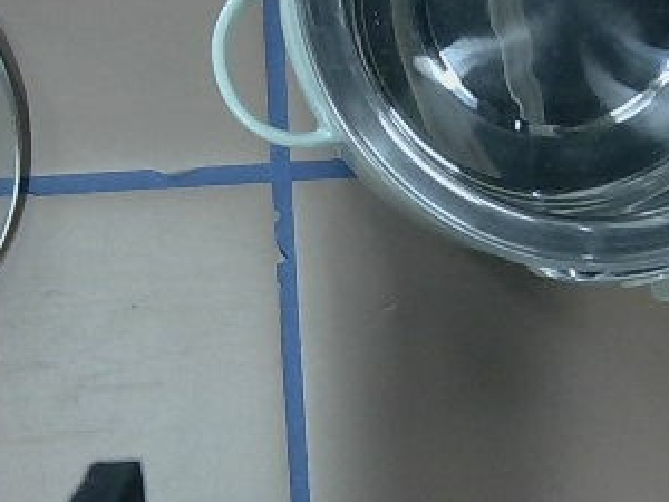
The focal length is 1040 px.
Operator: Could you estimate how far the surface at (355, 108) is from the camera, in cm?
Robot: approx. 39.0 cm
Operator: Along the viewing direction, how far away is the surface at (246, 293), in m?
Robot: approx. 0.534 m
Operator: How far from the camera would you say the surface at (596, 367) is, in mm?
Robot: approx. 540 mm
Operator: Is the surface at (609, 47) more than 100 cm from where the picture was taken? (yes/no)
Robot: no
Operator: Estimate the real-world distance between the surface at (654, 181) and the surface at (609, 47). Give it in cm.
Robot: approx. 7.0 cm
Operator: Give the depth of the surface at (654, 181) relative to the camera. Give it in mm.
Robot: approx. 450 mm
